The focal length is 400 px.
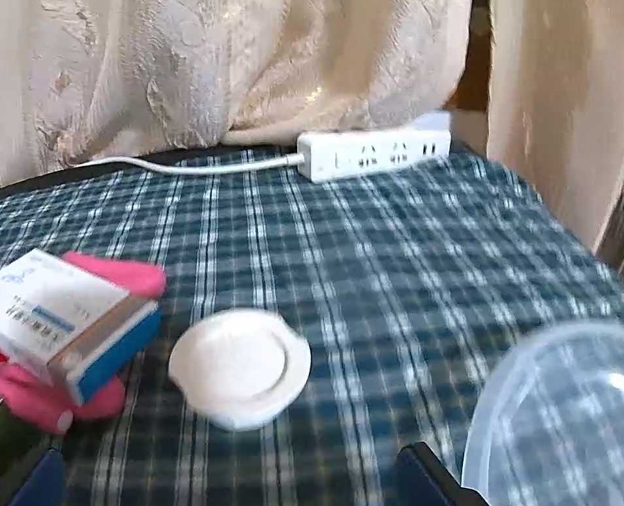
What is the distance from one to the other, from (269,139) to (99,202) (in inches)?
7.66

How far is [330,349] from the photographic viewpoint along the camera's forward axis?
21.4 cm

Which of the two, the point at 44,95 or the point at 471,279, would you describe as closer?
the point at 471,279

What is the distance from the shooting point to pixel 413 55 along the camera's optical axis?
0.336 metres

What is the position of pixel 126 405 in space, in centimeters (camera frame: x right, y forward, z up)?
(-9.2, 17.4, -7.5)

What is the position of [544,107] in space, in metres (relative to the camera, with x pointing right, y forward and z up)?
(0.325, 0.463, 0.213)

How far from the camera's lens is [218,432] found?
167 mm

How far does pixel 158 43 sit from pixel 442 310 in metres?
0.336

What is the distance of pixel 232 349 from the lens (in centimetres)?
18.5

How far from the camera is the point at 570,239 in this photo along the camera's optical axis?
342 mm

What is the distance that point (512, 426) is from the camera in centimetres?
17.6

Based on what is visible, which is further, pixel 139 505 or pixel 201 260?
pixel 201 260

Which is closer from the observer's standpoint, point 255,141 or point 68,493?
point 68,493

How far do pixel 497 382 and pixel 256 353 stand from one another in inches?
4.49

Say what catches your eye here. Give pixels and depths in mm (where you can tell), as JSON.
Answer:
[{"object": "clear plastic bowl", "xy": [622, 491]}, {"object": "cream curtain", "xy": [165, 36], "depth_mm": 326}, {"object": "white round lid", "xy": [240, 368], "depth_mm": 177}, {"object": "white power strip", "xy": [374, 156], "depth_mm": 414}]

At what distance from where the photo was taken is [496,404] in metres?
0.150

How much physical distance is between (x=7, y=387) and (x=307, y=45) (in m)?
0.447

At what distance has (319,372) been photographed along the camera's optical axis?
200 mm
